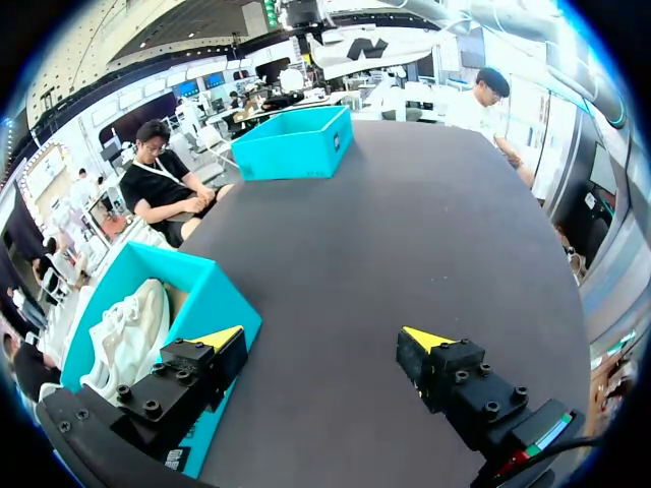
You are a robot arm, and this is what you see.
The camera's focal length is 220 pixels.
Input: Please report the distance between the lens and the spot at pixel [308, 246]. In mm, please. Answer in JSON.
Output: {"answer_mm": 404}
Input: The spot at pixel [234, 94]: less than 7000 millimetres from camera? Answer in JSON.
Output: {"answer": true}
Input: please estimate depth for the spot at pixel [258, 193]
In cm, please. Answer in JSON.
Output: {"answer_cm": 57.6}
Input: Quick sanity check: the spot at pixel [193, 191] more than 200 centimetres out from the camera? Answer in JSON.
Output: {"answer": false}
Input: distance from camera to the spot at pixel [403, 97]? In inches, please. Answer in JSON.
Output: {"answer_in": 63.5}
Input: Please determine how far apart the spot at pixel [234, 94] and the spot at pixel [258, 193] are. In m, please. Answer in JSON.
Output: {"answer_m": 5.421}
